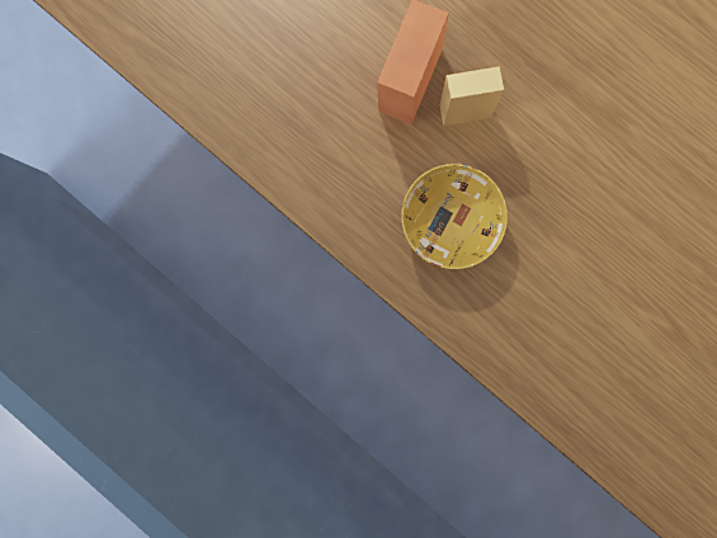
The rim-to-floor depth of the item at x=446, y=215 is 5.9 cm.
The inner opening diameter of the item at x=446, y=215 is 12.5 cm.
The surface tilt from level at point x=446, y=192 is 40°.
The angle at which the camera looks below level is 86°.
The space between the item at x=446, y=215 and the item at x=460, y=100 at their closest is 6.2 cm.
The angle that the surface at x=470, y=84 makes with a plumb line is 90°.
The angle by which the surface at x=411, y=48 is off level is 0°.
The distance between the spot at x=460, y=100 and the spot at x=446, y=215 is 16.9 cm.
